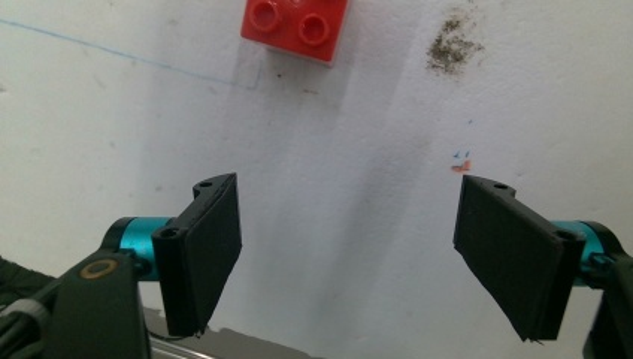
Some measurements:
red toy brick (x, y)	x=294, y=27
